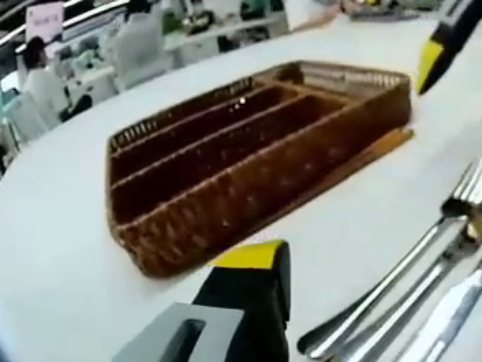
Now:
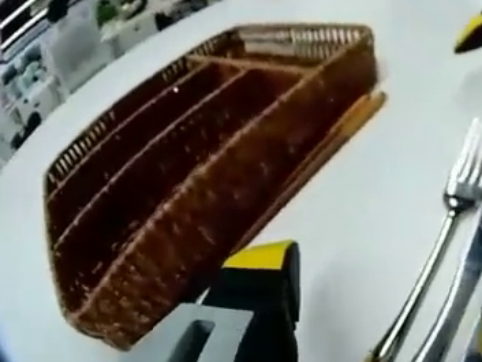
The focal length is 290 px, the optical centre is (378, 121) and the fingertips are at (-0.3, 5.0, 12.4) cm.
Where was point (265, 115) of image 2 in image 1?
[315, 126]
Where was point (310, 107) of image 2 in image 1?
[351, 128]
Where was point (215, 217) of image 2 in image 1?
[260, 194]
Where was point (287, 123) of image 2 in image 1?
[330, 137]
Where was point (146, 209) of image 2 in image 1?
[206, 174]
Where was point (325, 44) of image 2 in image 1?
[371, 86]
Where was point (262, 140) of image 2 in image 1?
[309, 144]
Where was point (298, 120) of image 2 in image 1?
[339, 137]
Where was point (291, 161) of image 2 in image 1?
[328, 166]
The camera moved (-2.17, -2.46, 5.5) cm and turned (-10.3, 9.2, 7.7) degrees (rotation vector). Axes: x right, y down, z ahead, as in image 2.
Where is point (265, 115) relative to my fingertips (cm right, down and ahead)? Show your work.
Same point in image 1: (315, 126)
Lens distortion: small
Without the rotation = (315, 126) rotated by (10.3, -9.2, -7.7) degrees = (261, 85)
Parallax in y = 85 − 115 = -30 px
Pixels from centre = 85 − 121 = -36 px
Depth = (focal length × move down − pixels from centre × move ahead) ÷ parallax = (290 × (-2.46) − (-36) × 5.5) ÷ (-30) = (-713.4 − (-198)) ÷ (-30) = -515.4 ÷ (-30) = 17.2 cm
Right of the camera ≈ -7.1 cm
Down from the camera ≈ -0.4 cm
From the fingertips = (right, down, depth) − fingertips = (-7.1, -0.4, 17.2) − (-0.3, 5.0, 12.4) = (-6.8, -5.4, 4.8) cm
Would closing now pinch that exact spot? no
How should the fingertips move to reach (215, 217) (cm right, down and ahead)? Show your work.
Same point in image 1: (260, 194)
Lens distortion: too large to triangulate
Depth by eye ≈ 14.5 cm
Right of the camera ≈ -9.7 cm
Down from the camera ≈ 5.7 cm
From the fingertips = (right, down, depth) − fingertips = (-9.7, 5.7, 14.5) − (-0.3, 5.0, 12.4) = (-9.4, 0.7, 2.1) cm
Would closing now pinch that exact spot? no
